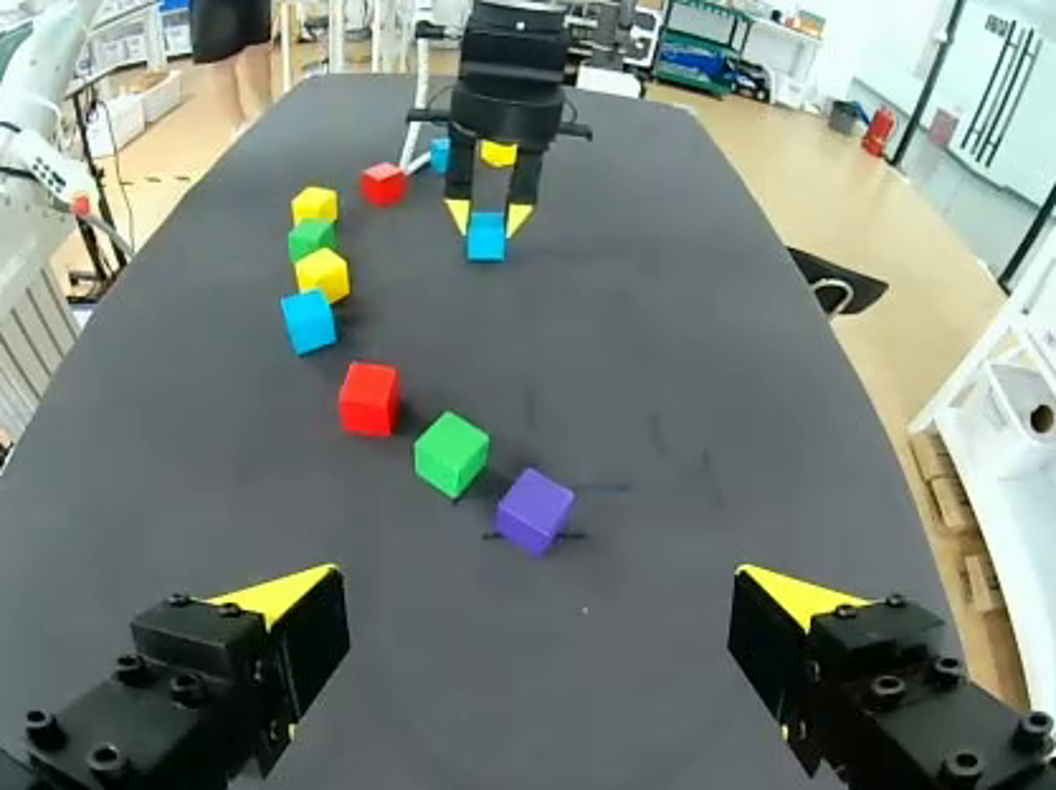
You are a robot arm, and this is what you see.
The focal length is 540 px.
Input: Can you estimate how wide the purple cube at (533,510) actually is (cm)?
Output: Roughly 3.3 centimetres.
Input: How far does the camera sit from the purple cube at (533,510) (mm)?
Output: Somewhere near 263 millimetres.
